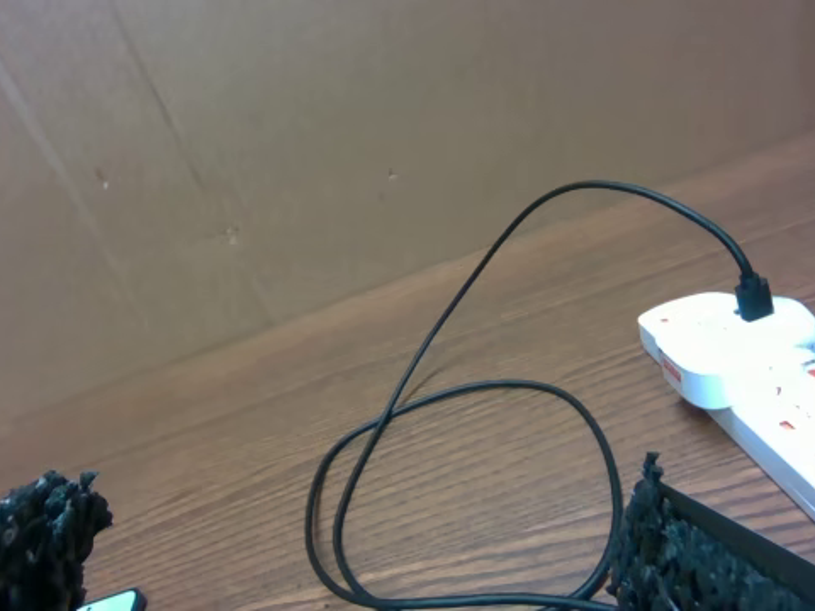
The Euclidean distance from the gripper fingertips to the black connector seen at (x=751, y=291) is 263 millimeters.
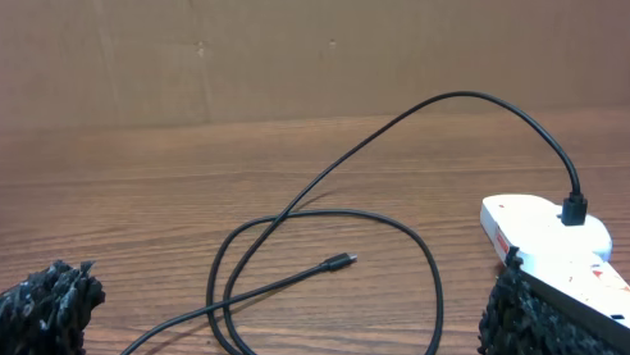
The Euclidean distance from the gripper fingertips to the black connector seen at (x=573, y=217) is 274 millimeters.
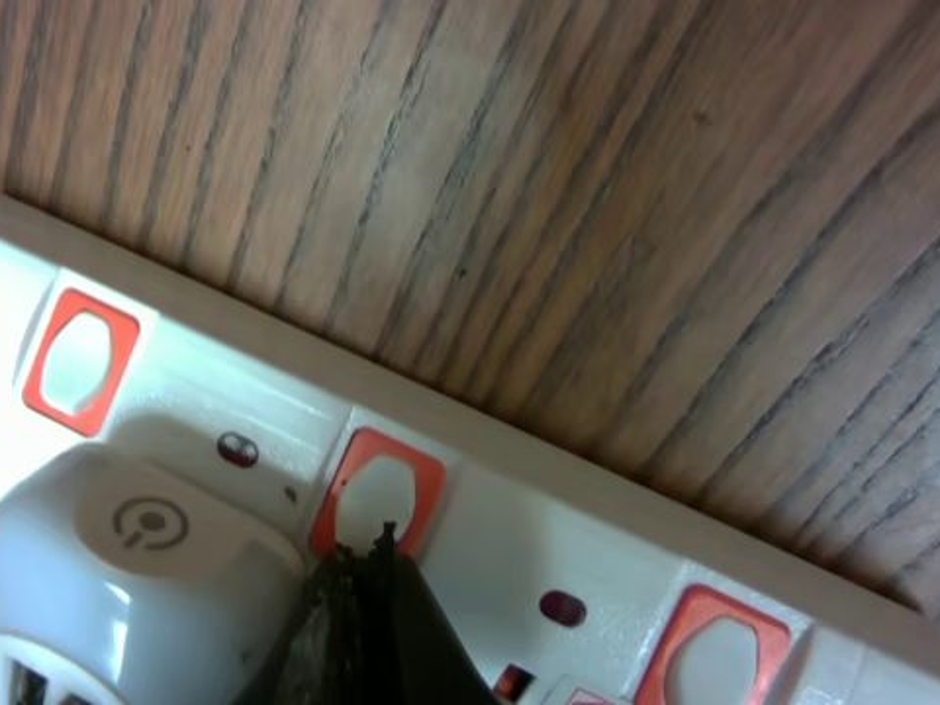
The Euclidean distance from the gripper fingertips to the white socket strip is 48 millimeters.
